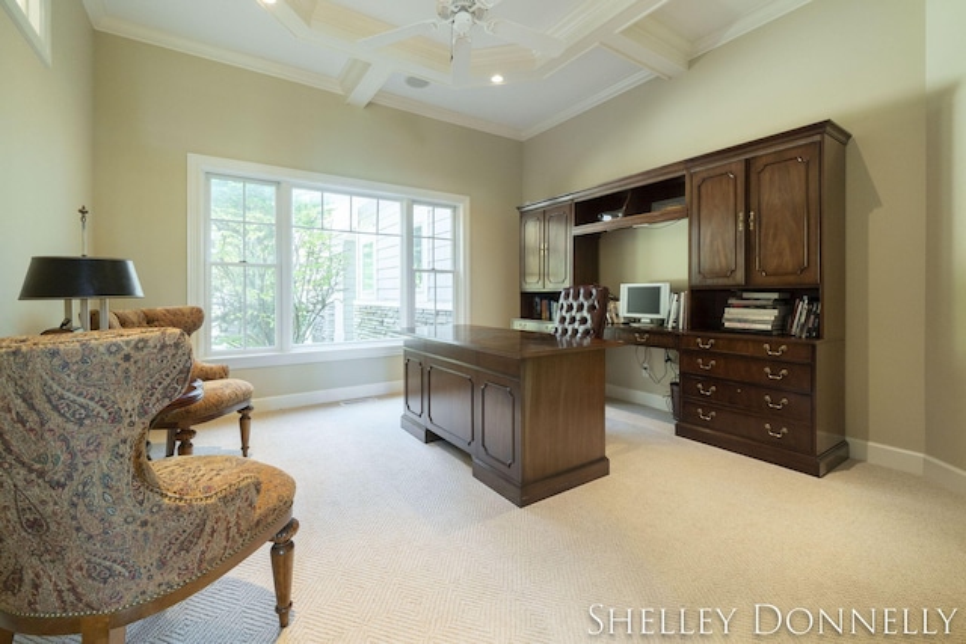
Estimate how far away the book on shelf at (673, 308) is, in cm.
360.3
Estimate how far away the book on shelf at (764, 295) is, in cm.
305.9
